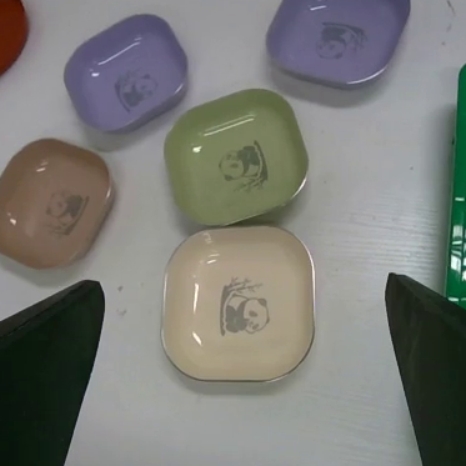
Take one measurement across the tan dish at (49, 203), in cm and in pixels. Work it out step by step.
True size ~ 14.1 cm
Edge pixels: (20, 261), (77, 147)
Size in the image = sqrt((77 - 20)**2 + (261 - 147)**2) = 127 px
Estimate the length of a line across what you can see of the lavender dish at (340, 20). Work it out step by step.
True size ~ 13.9 cm
Edge pixels: (281, 1), (394, 49)
Size in the image = sqrt((394 - 281)**2 + (49 - 1)**2) = 123 px
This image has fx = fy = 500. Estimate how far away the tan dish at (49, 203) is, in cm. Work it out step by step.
Depth = focal length * true size / size in the image = 500 * 14.1 / 127 = 55.5 cm
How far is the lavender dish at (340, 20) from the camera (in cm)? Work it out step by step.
Depth = focal length * true size / size in the image = 500 * 13.9 / 123 = 56.5 cm
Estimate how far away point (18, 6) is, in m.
0.69
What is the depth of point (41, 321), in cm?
10.8
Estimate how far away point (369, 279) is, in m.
0.47
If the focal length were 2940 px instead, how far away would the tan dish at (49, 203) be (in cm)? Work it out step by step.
Depth = focal length * true size / size in the image = 2940 * 14.1 / 127 = 326.4 cm
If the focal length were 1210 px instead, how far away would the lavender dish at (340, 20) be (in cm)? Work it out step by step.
Depth = focal length * true size / size in the image = 1210 * 13.9 / 123 = 136.7 cm
